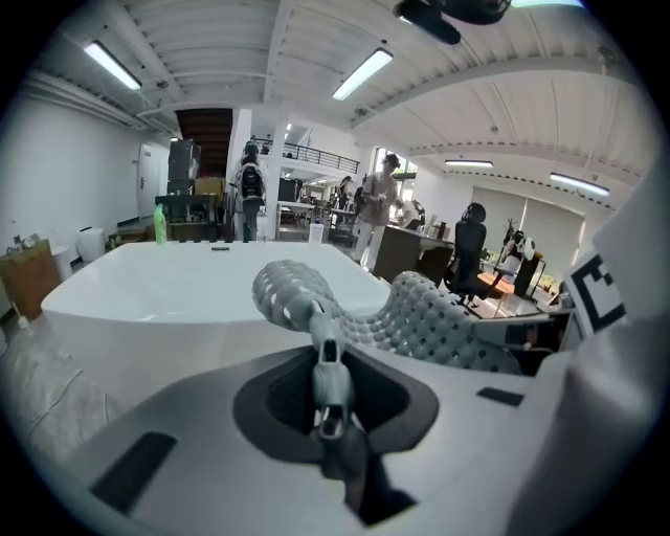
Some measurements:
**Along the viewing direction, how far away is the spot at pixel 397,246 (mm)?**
1450 mm.

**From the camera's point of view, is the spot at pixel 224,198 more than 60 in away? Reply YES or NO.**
YES.

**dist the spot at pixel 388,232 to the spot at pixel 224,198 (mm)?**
2933 mm.

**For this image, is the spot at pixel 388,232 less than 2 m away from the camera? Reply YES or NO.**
YES.

